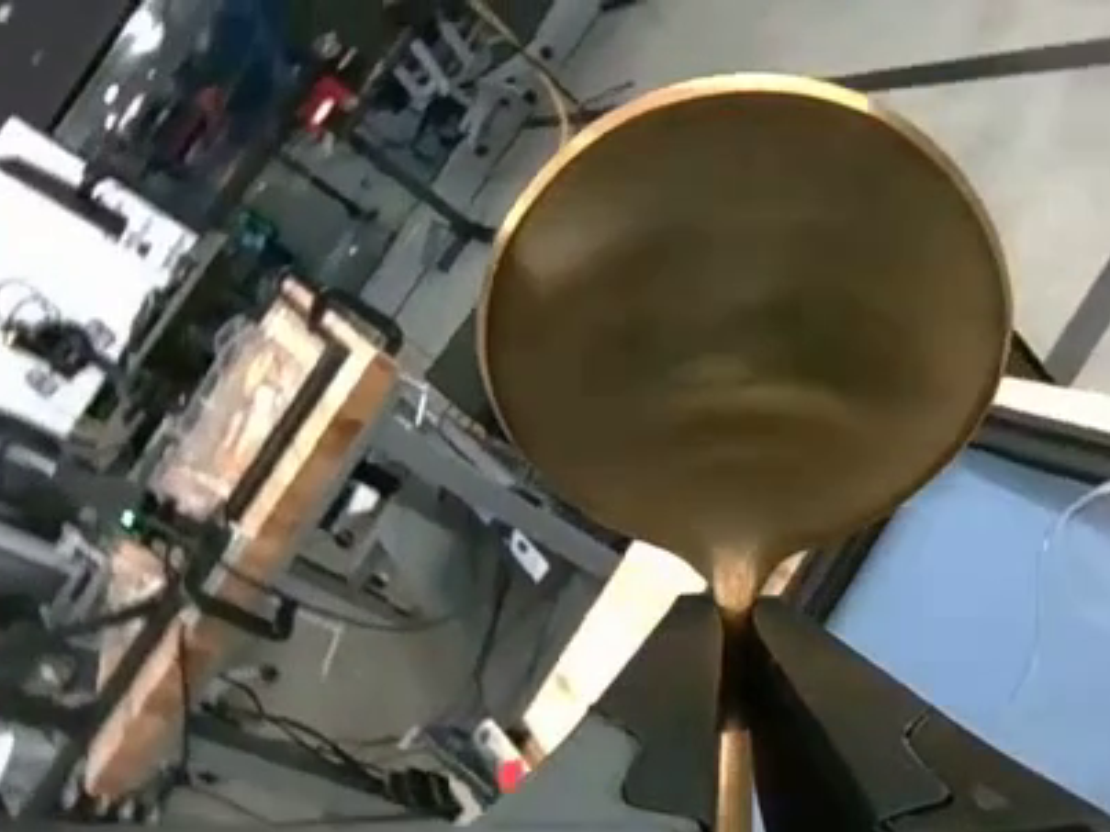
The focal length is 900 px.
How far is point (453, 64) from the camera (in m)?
4.284
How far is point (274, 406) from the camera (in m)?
1.513
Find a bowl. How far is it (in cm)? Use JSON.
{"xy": [734, 579], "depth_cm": 10.6}
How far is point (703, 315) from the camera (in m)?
0.106
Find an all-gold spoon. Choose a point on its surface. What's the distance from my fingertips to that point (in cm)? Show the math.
Where the fingertips would meet: pixel (750, 642), depth: about 10.9 cm
All-gold spoon: pixel (739, 318), depth: about 10.6 cm
Forward = object depth - fingertip depth = 10.6 - 10.9 = -0.3 cm
Right of the fingertips: about -0.2 cm
Down from the fingertips: about -3.9 cm
Total distance = sqrt(forward^2 + right^2 + down^2) = sqrt((-0.3)^2 + (-0.2)^2 + (-3.9)^2) = 3.9 cm
